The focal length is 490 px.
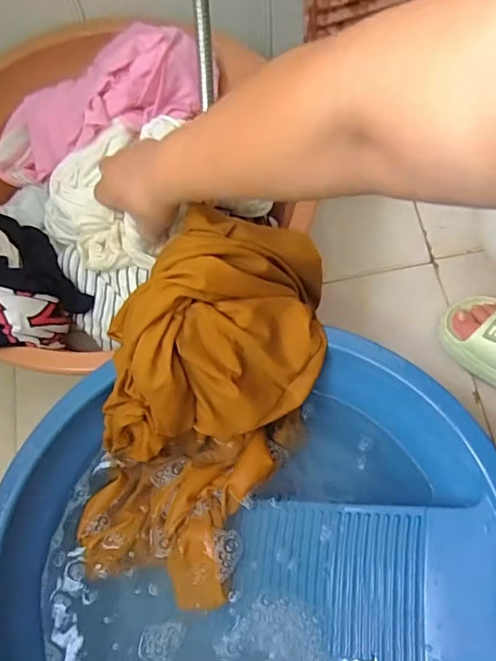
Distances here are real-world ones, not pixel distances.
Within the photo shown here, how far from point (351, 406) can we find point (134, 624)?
31.7 cm

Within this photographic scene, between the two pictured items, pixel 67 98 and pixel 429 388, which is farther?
pixel 67 98

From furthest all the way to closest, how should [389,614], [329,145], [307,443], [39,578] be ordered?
[307,443] > [39,578] > [389,614] > [329,145]

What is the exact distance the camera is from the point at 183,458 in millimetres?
508

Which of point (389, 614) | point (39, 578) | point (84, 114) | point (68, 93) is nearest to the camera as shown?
point (389, 614)

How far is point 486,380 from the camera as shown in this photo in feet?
2.003

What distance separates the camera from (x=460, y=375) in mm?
661

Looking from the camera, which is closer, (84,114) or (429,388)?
(429,388)

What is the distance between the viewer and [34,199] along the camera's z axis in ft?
2.277

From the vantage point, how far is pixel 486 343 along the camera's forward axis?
59.2 centimetres

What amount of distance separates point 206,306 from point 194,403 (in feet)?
0.312

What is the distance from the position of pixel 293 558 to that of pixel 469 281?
17.99 inches

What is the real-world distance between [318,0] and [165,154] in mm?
354

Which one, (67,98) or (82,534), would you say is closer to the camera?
(82,534)

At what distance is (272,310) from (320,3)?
0.394m

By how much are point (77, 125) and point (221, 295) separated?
34.1cm

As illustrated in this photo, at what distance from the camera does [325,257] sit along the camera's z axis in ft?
2.393

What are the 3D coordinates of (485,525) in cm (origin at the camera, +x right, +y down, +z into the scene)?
(21.6, 18.1, 40.4)

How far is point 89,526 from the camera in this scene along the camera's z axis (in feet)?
1.572

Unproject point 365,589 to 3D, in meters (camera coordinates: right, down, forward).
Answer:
(0.115, 0.256, 0.425)

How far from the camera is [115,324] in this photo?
50.0 cm

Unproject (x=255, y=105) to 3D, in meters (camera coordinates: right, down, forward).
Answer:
(0.007, -0.128, 0.336)

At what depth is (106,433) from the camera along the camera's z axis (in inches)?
20.12
